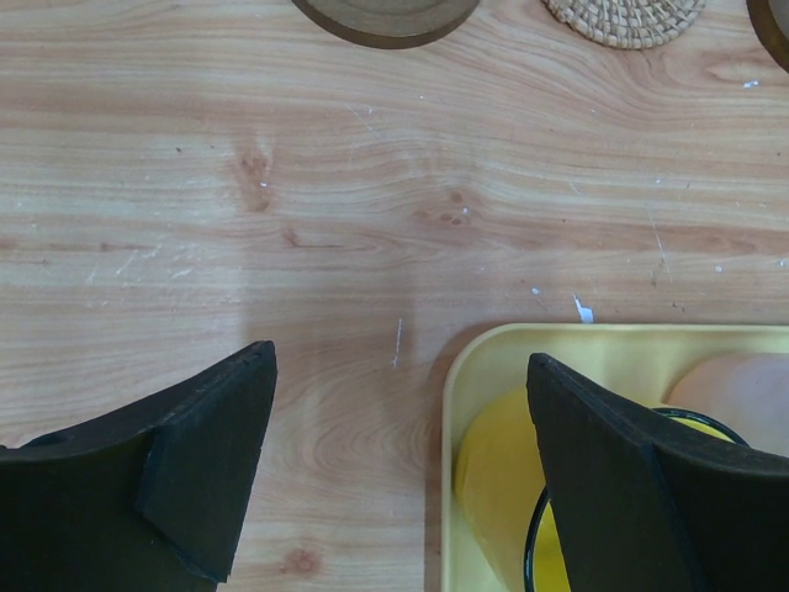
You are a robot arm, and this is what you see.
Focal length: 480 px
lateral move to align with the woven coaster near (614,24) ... Right: 4.1 inches
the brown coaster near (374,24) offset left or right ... Left: 0.6 inches
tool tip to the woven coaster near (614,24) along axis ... 7.1 inches
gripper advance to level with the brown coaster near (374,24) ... 5.9 inches
